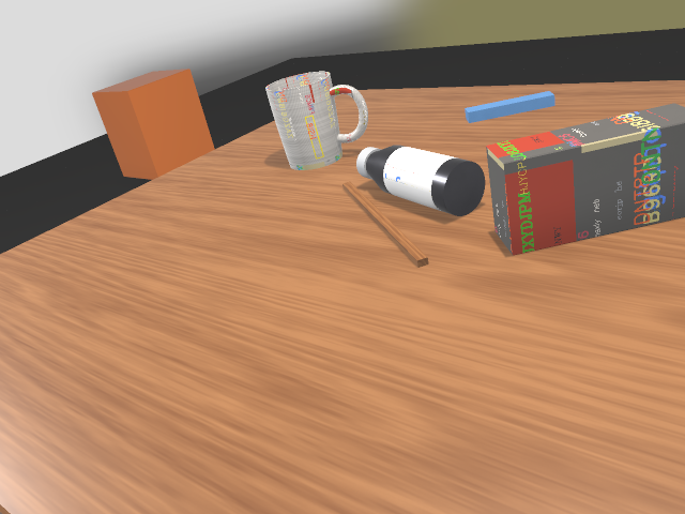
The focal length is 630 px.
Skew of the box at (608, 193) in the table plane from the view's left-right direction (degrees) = 5
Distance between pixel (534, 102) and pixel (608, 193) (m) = 0.327
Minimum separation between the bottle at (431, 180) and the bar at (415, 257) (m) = 0.012
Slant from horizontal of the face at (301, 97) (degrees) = 89
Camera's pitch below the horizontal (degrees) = 26
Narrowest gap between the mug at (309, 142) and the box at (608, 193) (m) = 0.254
